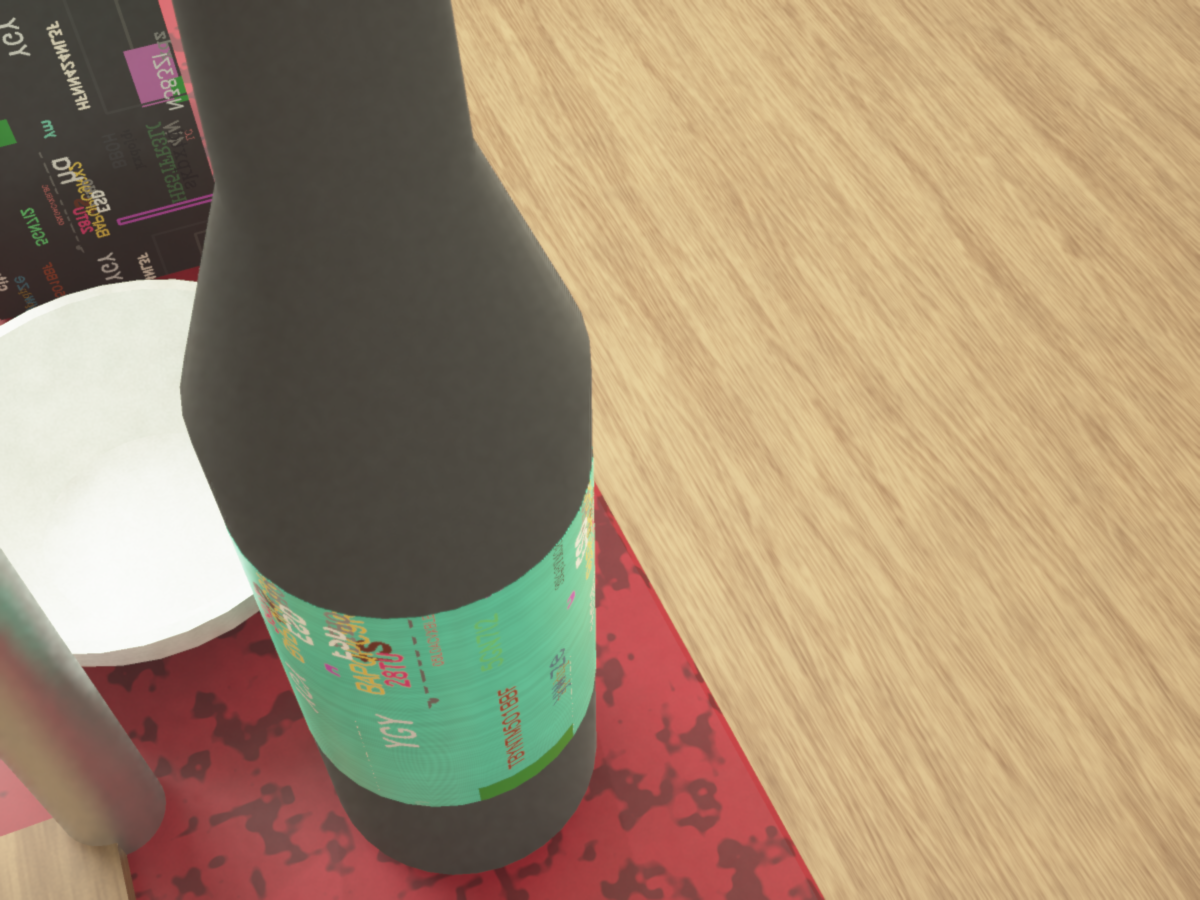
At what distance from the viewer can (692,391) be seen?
1.555 m

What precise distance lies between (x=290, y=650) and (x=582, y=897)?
102 mm

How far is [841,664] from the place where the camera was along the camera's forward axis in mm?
1362

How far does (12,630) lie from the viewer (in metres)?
0.232

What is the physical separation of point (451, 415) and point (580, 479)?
0.037 metres

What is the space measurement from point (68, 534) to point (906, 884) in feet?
3.423

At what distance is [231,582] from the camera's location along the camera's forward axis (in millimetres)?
339

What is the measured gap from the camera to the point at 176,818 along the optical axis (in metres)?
0.309

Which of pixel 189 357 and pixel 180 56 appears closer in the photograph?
pixel 189 357

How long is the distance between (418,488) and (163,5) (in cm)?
34.7

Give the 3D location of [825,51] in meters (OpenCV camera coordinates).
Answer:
(0.302, -0.534, 1.885)

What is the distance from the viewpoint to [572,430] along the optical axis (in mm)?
199

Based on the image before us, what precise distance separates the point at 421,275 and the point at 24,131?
222 mm

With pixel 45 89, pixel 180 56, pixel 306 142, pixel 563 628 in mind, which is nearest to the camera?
pixel 306 142

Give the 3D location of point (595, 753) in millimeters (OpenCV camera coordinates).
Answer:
(-1, 68, 317)

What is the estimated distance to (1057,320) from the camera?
5.289ft

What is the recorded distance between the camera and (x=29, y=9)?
1.058 ft

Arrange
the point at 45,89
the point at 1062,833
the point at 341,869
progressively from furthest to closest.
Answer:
the point at 1062,833, the point at 45,89, the point at 341,869

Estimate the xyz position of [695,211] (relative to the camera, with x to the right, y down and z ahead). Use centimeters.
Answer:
(11.6, -29.1, 171.4)

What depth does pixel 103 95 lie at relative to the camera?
34.7 cm

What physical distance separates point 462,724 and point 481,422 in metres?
0.076

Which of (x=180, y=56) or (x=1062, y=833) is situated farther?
(x=1062, y=833)
